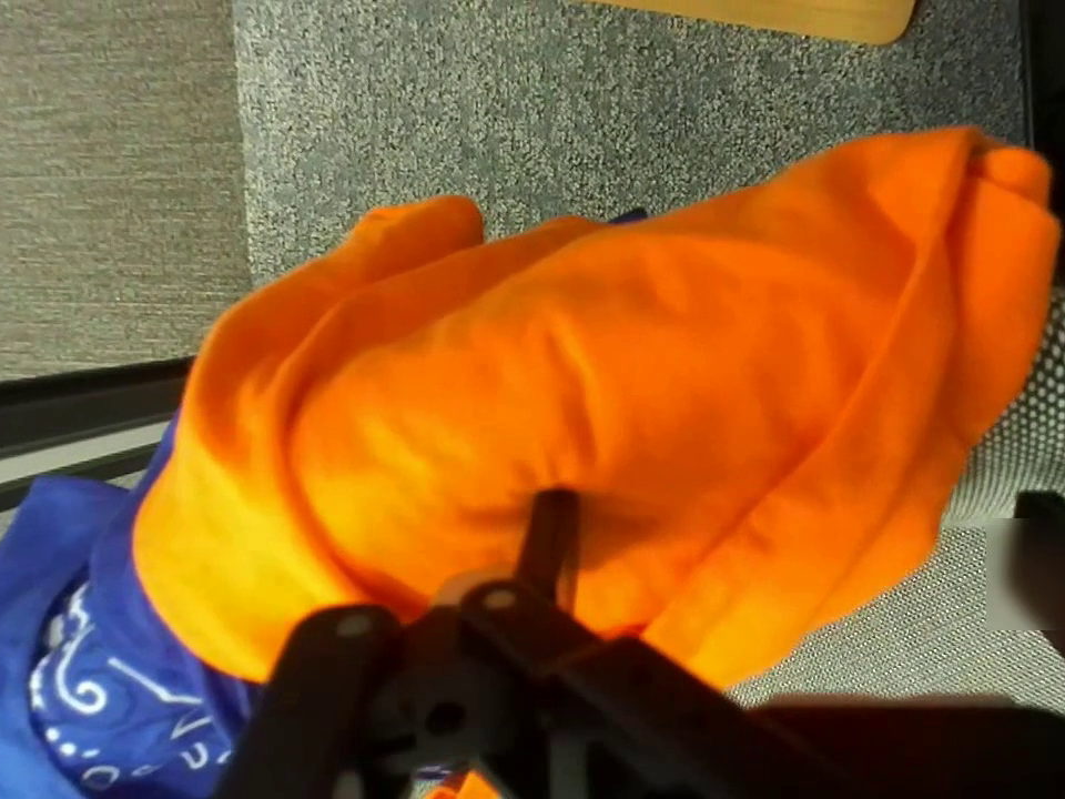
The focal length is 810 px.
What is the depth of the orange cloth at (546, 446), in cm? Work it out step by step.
True span: about 16.1 cm
Edge pixels: (145, 503), (1023, 380)
Span in pixels = sqrt((1023 - 145)^2 + (503 - 380)^2) = 887 px
Distance = focal length * true span / span in pixels = 810 * 16.1 / 887 = 14.7 cm
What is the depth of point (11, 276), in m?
1.098
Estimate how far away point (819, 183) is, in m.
0.150
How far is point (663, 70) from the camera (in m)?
0.929
